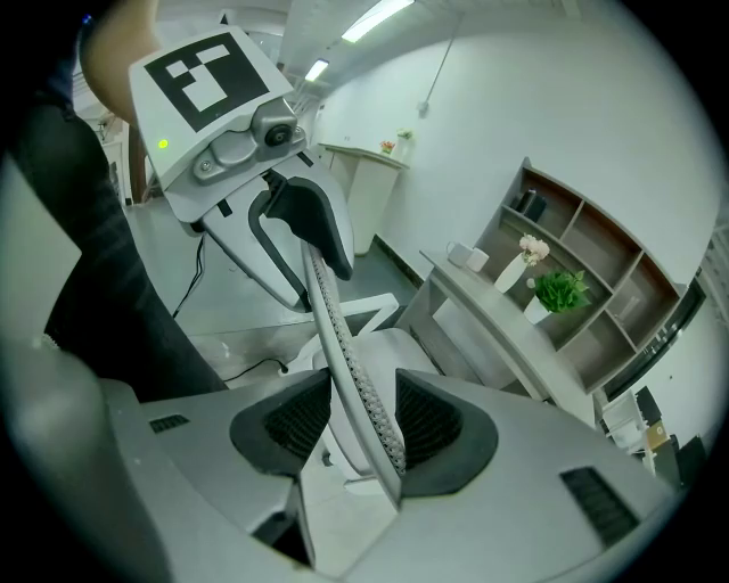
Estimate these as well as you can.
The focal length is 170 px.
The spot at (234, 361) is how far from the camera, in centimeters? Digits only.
69.6
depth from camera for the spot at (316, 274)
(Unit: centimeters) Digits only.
14.0
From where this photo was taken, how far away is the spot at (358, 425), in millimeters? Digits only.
87
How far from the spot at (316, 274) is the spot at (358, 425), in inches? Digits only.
4.5
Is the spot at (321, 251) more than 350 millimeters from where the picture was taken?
No
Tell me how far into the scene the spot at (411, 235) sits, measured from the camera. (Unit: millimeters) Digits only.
1302
